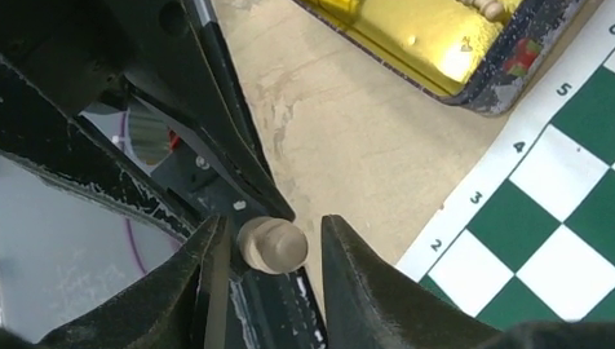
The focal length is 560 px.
The estimated distance from the surface at (481, 191) to the surface at (25, 155) is 9.9 inches.
From the lens, the surface at (25, 155) is about 4.9 inches away.
The surface at (111, 259) appears at a camera distance of 22.2 inches.
Out of the surface at (20, 299) and the surface at (76, 310), closest to the camera is the surface at (76, 310).
Comparing the surface at (481, 191) with the surface at (116, 14), the nearer to the camera is the surface at (116, 14).
The surface at (368, 238) is at a depth of 14.5 inches.
The direct distance between the surface at (111, 259) and the surface at (76, 310) works out to 3.9 inches.
